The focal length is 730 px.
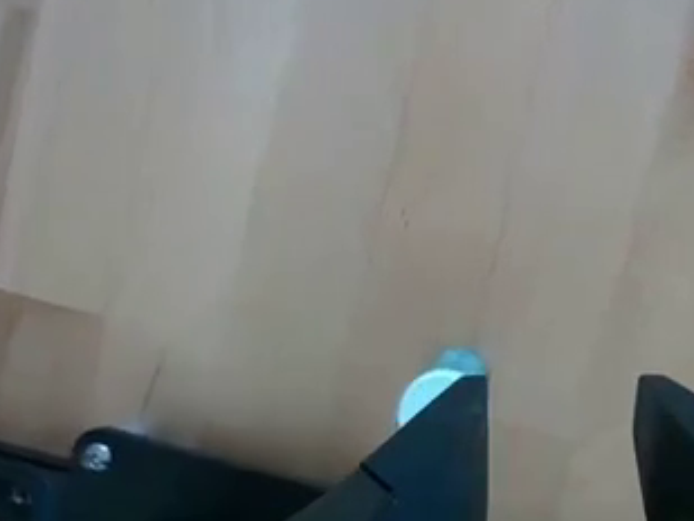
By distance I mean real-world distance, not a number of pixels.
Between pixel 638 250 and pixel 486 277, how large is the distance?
0.192 ft

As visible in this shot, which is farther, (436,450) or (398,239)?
(398,239)

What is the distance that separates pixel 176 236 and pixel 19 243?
0.06 meters

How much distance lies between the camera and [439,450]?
7.8 centimetres

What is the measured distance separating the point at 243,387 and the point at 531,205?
13.1cm

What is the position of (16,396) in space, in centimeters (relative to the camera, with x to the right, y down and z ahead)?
(-12.7, 5.4, 31.4)

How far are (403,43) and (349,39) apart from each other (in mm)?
20

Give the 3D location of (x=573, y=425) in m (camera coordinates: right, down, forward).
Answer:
(0.087, 0.063, 0.266)

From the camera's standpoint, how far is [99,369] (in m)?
0.31

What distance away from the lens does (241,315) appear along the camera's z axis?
29.2 centimetres

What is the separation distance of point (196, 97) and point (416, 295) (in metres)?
0.11

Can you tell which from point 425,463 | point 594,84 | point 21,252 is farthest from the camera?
point 21,252

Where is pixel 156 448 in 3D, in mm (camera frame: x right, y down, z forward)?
(-67, 68, 278)

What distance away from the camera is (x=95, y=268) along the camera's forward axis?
0.30 metres

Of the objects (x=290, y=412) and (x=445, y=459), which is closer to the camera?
(x=445, y=459)

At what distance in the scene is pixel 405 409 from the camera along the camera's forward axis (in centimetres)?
22.2

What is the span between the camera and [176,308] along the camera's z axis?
0.30 m

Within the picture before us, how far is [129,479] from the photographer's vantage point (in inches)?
10.94

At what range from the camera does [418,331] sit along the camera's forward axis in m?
0.28

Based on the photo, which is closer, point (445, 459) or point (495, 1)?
point (445, 459)

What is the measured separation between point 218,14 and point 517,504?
0.715 ft

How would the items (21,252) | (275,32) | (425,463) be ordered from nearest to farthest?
(425,463)
(275,32)
(21,252)

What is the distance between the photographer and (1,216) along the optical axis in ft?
1.02
